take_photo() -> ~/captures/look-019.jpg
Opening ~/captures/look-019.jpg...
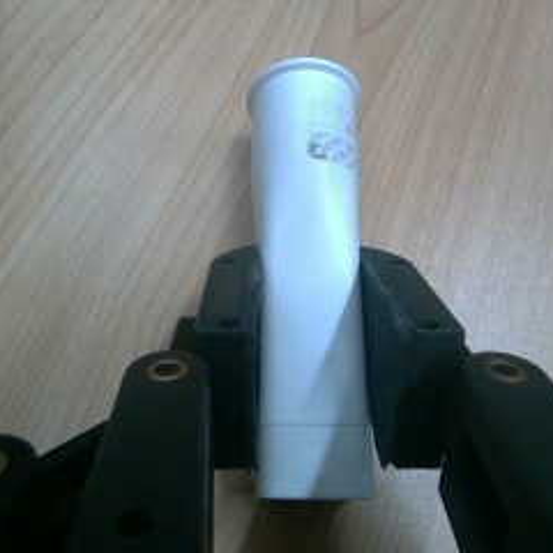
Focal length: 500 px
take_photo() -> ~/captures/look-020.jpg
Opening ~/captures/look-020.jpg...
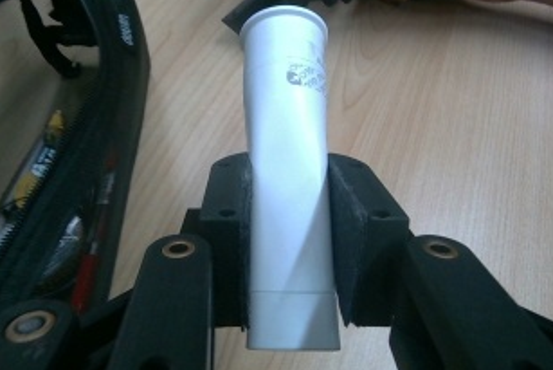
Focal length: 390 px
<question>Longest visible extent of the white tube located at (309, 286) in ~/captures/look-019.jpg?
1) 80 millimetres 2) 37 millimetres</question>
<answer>1</answer>
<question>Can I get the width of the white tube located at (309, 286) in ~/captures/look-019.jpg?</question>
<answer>17 millimetres.</answer>
